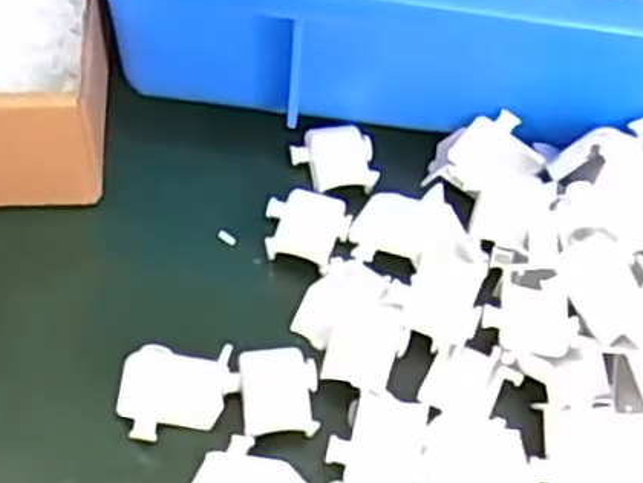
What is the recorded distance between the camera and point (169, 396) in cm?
28.4

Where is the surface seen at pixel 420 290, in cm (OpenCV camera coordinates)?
(3.2, 1.6, 30.4)

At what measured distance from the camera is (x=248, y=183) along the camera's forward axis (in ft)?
1.12

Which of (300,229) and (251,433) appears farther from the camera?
(300,229)

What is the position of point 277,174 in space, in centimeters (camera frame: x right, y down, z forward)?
(-1.6, -2.5, 34.6)

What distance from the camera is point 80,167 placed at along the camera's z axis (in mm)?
304

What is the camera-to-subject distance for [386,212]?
329 mm

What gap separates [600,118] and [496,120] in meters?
0.04

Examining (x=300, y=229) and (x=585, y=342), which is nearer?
(x=585, y=342)

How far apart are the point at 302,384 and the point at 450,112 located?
0.12 metres

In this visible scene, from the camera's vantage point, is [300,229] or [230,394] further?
[300,229]

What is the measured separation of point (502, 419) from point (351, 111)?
127 millimetres

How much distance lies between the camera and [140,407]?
28.1cm

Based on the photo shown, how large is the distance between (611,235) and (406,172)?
8.0 cm

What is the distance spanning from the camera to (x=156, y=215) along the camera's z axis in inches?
13.01

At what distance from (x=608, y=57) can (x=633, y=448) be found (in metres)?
0.13

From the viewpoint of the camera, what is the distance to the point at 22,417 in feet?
0.94

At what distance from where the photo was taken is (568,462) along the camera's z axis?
0.28 metres

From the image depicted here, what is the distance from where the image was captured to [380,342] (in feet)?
0.97

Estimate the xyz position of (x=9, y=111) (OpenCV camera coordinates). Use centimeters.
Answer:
(-9.8, -4.1, 28.9)

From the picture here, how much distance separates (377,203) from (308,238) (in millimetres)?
29
